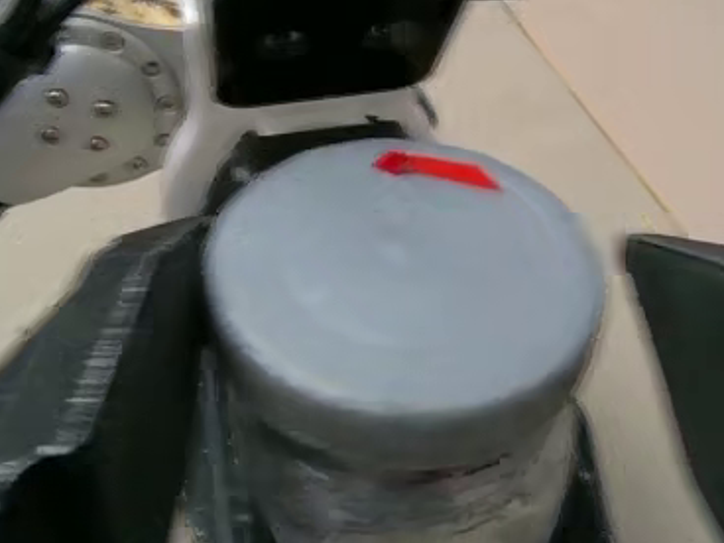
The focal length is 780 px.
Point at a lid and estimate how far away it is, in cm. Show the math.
Location: (406, 294)
Endpoints: (211, 304), (603, 304)
Size in pixels = 603 - 211 = 392 px
Physical size ≈ 4.3 cm
Depth = focal length × physical size / size in pixels = 780 × 4.3 / 392 = 8.6 cm
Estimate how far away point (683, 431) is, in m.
0.09
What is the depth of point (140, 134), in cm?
21.6
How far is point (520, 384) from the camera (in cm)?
7.6
